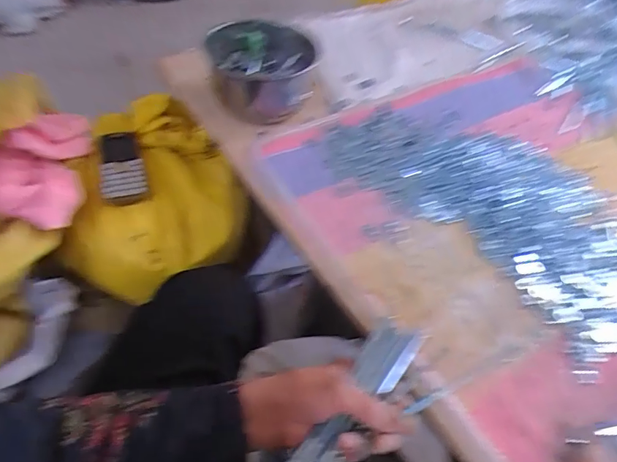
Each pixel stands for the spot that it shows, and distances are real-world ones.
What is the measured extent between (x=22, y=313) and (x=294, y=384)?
0.45 metres

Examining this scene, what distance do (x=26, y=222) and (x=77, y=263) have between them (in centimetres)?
9.3

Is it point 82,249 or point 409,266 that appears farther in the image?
point 82,249

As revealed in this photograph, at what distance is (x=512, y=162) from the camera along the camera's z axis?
1.972 ft

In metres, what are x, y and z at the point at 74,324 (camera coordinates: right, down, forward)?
(-0.343, 0.137, 0.620)

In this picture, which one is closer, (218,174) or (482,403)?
(482,403)

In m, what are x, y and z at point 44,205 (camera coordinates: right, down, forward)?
(-0.317, -0.031, 0.508)

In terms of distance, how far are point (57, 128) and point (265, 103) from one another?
0.29 m

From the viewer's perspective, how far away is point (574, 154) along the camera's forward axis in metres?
0.68

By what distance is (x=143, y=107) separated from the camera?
65.3 centimetres

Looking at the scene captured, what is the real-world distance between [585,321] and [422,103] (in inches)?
16.43

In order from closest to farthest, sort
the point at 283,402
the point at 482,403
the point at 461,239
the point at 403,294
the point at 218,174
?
the point at 283,402 → the point at 482,403 → the point at 403,294 → the point at 461,239 → the point at 218,174

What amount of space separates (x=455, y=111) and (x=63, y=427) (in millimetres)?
679

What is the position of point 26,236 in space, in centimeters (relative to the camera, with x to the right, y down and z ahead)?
(-33.1, 0.6, 49.8)

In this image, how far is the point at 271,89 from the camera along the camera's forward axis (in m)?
0.58

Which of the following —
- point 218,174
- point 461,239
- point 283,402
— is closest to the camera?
point 283,402

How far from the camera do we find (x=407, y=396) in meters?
0.37

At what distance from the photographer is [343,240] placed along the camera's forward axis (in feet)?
1.66

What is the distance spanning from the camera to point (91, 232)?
0.57 m

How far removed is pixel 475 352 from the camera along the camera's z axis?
43.9 centimetres

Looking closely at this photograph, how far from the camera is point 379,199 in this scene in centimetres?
55.3

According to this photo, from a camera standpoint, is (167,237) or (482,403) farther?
(167,237)

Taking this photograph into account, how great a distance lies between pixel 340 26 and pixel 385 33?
10.9 centimetres
